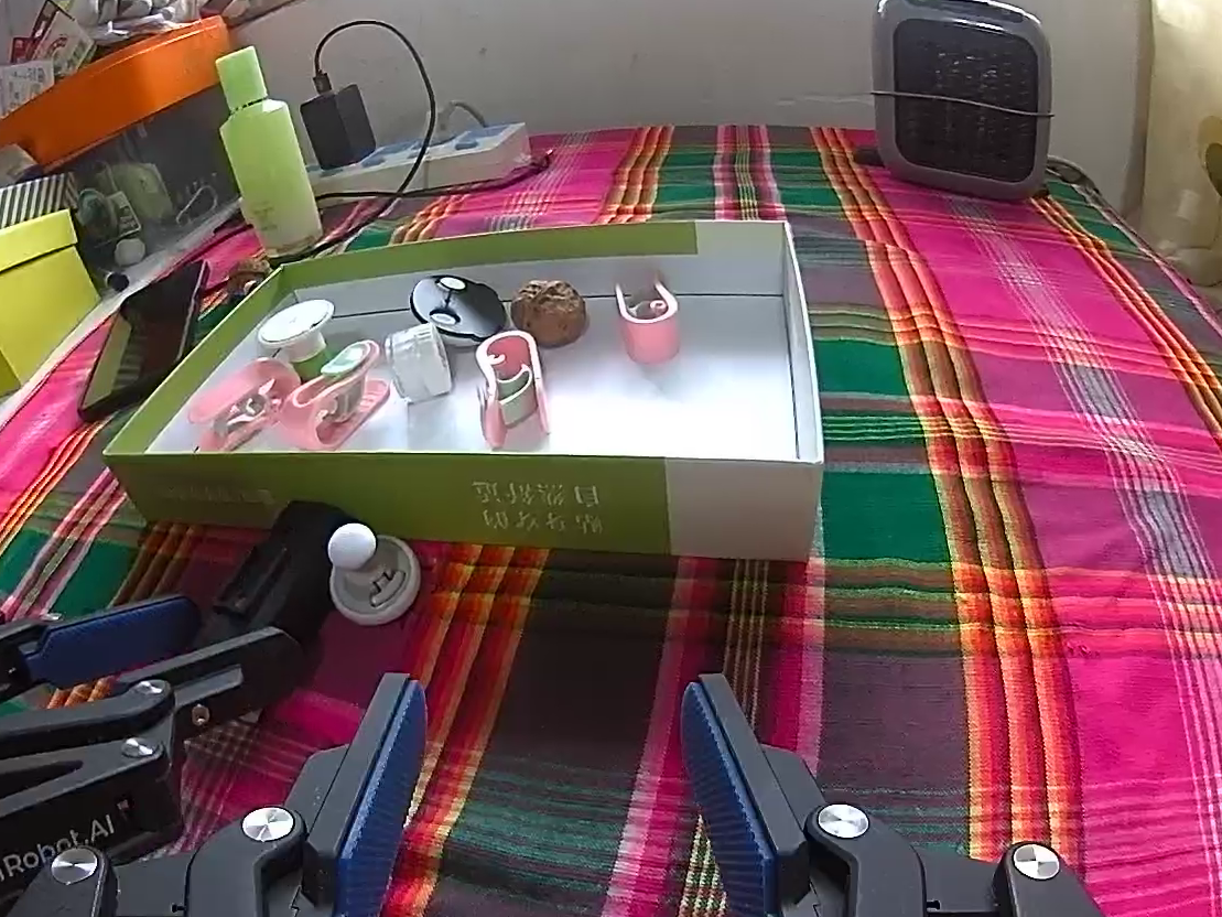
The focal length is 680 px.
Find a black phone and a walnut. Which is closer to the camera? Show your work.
Black phone: pixel (151, 327), depth ~ 35.9 cm
Walnut: pixel (549, 308), depth ~ 24.6 cm
Compare the depths: 24.6 < 35.9
Closer: walnut
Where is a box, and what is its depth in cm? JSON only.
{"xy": [671, 432], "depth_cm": 21.4}
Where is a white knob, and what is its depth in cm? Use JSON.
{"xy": [353, 541], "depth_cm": 16.4}
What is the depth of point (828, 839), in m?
0.074
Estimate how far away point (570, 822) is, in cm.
13.6
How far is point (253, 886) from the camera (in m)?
0.064
